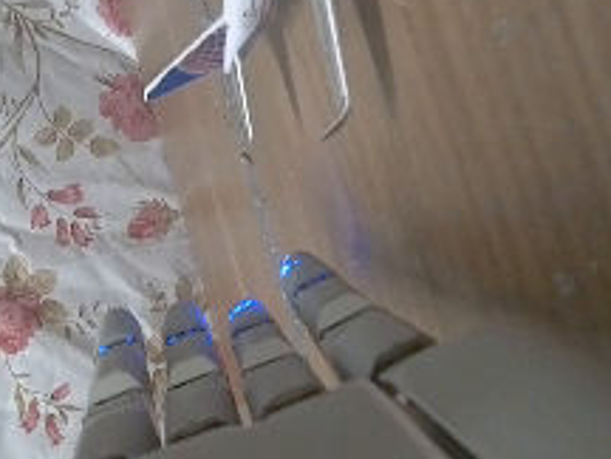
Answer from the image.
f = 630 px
<question>delta depth pixel (38, 347) vs pixel (524, 381)? Reply in plain English.</question>
<answer>Depth difference is 408 mm.</answer>
<question>Pixel (425, 301) nearer to the lens than pixel (456, 395)?</question>
<answer>nope</answer>
<question>How far away does pixel (154, 174) sit from the point where this was shot? Reply in plain English.</question>
<answer>554 mm from the camera.</answer>
<question>How far off is pixel (397, 106) from whoever took this picture? Reply in plain English.</question>
<answer>It's 169 mm away.</answer>
<question>What is the depth value of pixel (355, 94)? Reply in plain English.</question>
<answer>It's 188 mm away.</answer>
<question>Not the pixel distance, the real one: how far is pixel (456, 395) from pixel (397, 106)? Reply in plain English.</question>
<answer>Just about 105 mm.</answer>
<question>Can you measure pixel (355, 94) to pixel (425, 301)? Reply in plain English.</question>
<answer>I get 57 mm.</answer>
